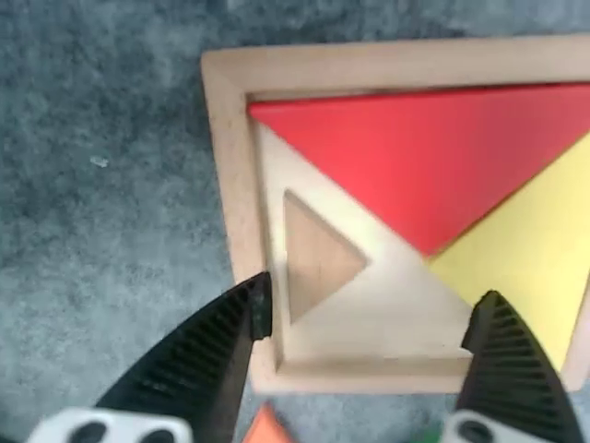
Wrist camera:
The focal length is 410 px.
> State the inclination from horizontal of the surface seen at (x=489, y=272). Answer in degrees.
2 deg
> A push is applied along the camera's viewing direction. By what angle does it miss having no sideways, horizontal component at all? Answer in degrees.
26 deg
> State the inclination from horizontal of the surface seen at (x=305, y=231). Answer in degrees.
1 deg
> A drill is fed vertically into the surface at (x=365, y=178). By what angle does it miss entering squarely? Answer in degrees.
4 deg
